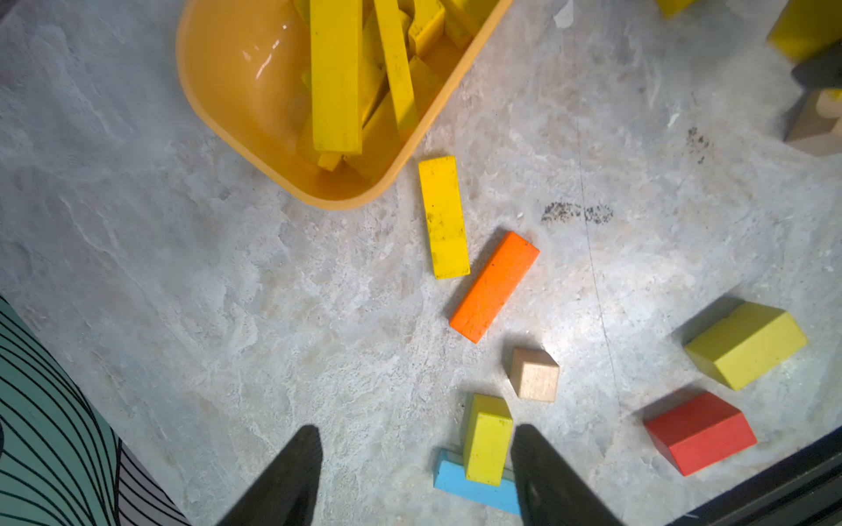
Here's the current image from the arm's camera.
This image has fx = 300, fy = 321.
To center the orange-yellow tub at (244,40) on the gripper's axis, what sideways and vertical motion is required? 128 mm to the left; 129 mm up
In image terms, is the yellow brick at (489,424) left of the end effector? no
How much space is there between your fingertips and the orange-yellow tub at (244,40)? 274 mm
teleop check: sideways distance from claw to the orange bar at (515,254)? 80 mm to the right
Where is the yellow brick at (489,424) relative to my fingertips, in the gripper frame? 59 mm to the right; 126 mm down; 97 mm forward
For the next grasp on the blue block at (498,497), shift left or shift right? right
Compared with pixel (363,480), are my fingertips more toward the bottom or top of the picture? top
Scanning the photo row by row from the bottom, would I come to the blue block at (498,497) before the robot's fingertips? yes
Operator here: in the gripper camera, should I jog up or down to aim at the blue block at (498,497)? down
